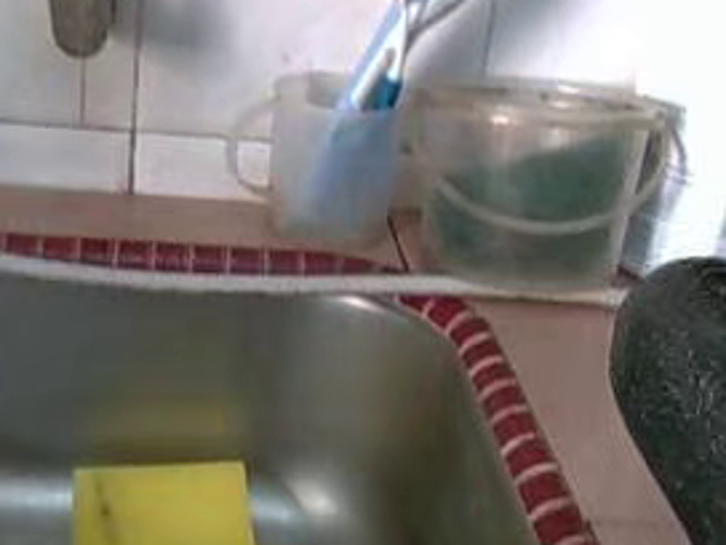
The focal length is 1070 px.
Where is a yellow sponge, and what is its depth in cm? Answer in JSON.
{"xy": [150, 527], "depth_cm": 55.3}
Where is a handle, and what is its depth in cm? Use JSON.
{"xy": [252, 116], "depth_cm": 60.2}
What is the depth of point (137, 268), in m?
0.544
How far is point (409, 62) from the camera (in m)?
0.593
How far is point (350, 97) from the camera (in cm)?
53.3
